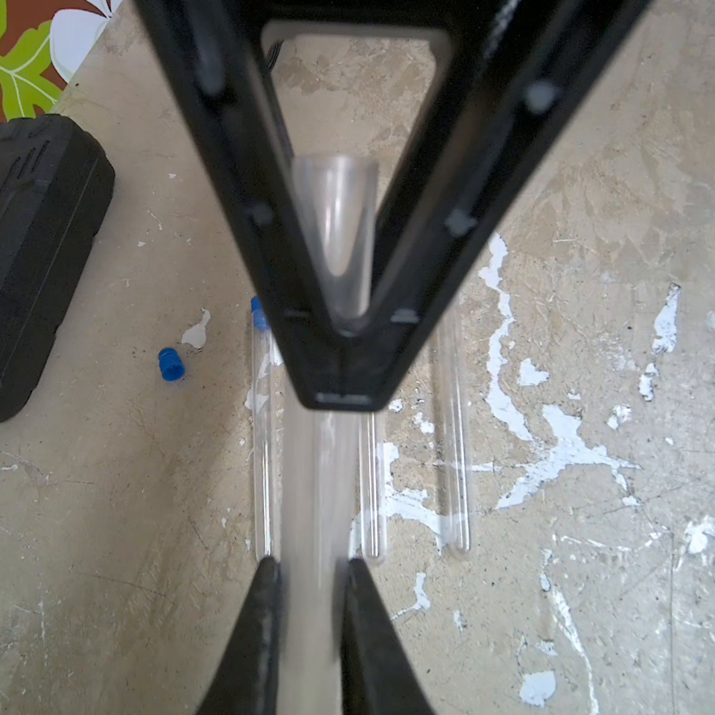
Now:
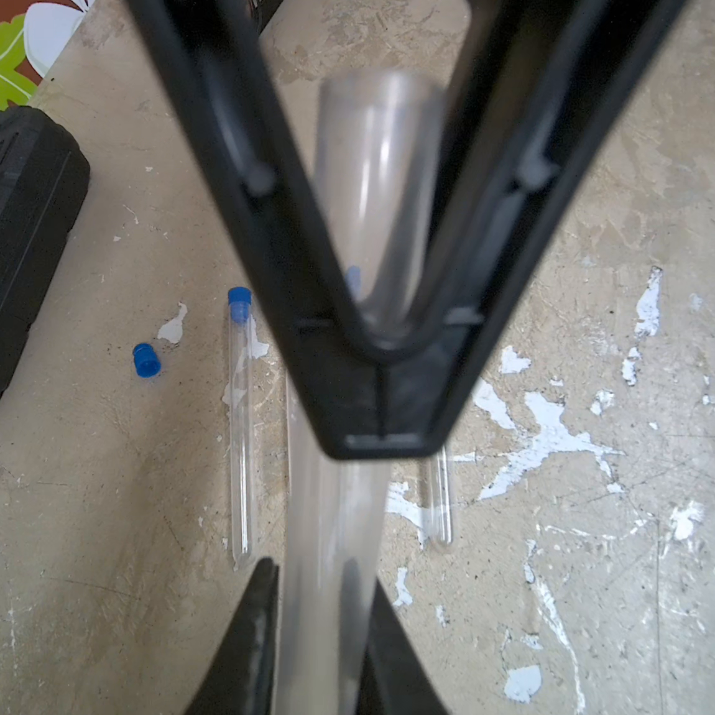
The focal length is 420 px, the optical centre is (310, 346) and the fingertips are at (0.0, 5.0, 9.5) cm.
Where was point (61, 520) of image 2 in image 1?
[88, 517]
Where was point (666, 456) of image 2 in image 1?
[682, 471]
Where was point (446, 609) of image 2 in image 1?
[463, 614]
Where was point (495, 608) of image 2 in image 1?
[511, 615]
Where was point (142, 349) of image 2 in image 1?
[167, 354]
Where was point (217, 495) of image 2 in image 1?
[240, 497]
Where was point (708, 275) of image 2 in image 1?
out of view
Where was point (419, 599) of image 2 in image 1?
[437, 603]
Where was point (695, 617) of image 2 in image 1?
[708, 629]
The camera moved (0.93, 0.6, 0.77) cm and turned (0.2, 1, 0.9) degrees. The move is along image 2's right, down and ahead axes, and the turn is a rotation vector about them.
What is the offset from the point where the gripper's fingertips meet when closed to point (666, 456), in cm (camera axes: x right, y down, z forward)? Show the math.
In image 1: (682, 471)
Lens distortion: small
Corrected for the turn = (682, 471) rotated by (-0.2, -1, -0.9) degrees = (671, 465)
Shift in y = 465 - 456 = 9 px, too small to triangulate
Estimated depth: about 20.1 cm
Right of the camera: about 17.1 cm
Down from the camera: about 4.9 cm
Offset = (right, down, depth) - fingertips = (17.1, 4.9, 20.1) - (0.0, 5.0, 9.5) = (17.1, -0.1, 10.6) cm
Between the fingers? no
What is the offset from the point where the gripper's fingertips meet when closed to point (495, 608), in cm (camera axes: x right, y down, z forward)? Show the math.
In image 1: (511, 615)
Lens distortion: small
Corrected for the turn = (511, 615) rotated by (-0.2, -1, -0.9) degrees = (507, 612)
Shift in x = 507 - 495 = 12 px
Pixels from centre = 507 - 310 = 197 px
Depth = (focal length * move right - pixels from centre * move ahead) / shift = (420 * 0.93 - 197 * 0.77) / 12 = (390.6 - 151.69) / 12 = 238.91 / 12 = 19.9 cm
Right of the camera: about 8.8 cm
Down from the camera: about 11.7 cm
Offset = (right, down, depth) - fingertips = (8.8, 11.7, 19.9) - (0.0, 5.0, 9.5) = (8.8, 6.7, 10.4) cm
Between the fingers? no
